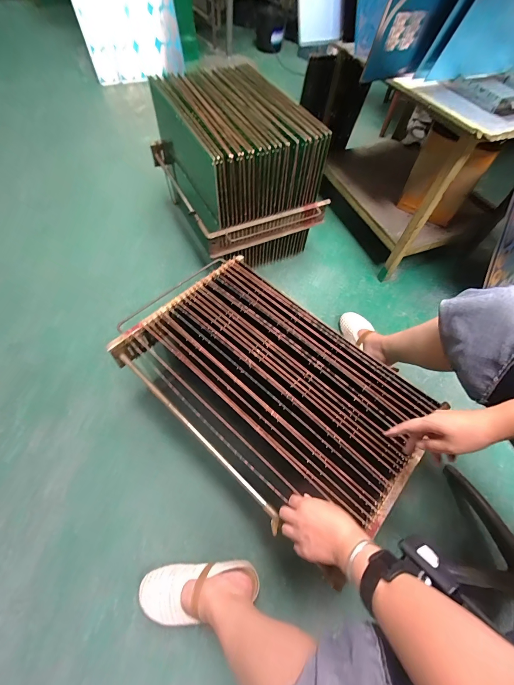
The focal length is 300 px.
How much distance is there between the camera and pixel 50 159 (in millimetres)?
1290

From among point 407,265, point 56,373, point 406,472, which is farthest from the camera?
point 407,265

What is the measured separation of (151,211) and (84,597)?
3.686 ft

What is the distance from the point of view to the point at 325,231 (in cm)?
112.2

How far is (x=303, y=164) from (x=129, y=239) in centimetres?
62.7

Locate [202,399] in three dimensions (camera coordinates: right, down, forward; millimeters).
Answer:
(-102, 108, 555)

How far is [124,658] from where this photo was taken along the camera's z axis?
554mm

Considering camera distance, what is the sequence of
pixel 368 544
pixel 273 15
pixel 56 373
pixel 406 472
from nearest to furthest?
pixel 368 544, pixel 406 472, pixel 56 373, pixel 273 15

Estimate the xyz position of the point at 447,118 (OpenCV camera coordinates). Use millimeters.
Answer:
(428, -503, 662)

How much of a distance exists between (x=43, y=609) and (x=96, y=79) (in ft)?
7.057

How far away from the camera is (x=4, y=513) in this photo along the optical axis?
2.155 feet

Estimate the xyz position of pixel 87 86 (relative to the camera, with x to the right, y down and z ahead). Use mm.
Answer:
(-848, -1283, 1477)

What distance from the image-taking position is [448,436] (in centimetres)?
40.6

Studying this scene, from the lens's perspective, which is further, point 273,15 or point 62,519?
point 273,15

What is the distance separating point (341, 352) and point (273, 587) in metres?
0.510

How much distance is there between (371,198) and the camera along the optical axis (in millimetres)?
1023

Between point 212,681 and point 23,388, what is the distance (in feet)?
2.576

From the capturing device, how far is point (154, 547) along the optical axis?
0.643m

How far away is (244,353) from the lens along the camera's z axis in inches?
23.92

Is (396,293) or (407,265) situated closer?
(396,293)

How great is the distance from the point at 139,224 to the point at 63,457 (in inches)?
31.03

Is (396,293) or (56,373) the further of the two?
(396,293)

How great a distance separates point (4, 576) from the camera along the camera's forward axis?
0.608m
